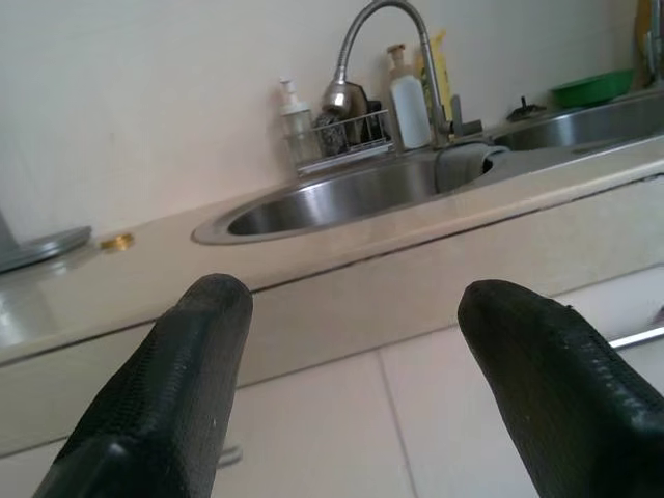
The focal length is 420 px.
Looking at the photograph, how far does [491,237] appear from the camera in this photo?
295 millimetres

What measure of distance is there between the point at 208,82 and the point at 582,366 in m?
0.859

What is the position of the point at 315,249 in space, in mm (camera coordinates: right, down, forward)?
(-15, 2, 323)

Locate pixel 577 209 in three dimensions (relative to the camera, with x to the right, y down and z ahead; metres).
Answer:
(0.169, -0.026, 0.294)

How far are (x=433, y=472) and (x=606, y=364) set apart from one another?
342 millimetres

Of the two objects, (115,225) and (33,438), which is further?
(115,225)

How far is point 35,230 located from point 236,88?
492 millimetres

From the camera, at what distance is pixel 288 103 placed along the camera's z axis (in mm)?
779

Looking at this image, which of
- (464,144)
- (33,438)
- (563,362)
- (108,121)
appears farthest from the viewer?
(108,121)

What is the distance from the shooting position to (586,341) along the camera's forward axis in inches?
2.58

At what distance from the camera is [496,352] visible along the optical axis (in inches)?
3.42

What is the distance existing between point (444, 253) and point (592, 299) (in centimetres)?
12.6

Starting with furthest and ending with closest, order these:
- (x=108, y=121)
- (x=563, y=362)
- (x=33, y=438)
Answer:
(x=108, y=121), (x=33, y=438), (x=563, y=362)

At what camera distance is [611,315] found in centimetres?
32.4

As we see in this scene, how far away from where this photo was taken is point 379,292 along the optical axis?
300mm

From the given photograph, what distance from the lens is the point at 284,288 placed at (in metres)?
0.292

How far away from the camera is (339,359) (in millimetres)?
314

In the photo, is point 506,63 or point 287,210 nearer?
point 287,210

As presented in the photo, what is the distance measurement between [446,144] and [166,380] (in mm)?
744

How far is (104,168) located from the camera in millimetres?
826

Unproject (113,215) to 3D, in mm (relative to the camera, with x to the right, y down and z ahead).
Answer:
(-446, -63, 846)

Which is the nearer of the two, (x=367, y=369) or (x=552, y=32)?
(x=367, y=369)

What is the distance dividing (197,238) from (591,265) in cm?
41.4
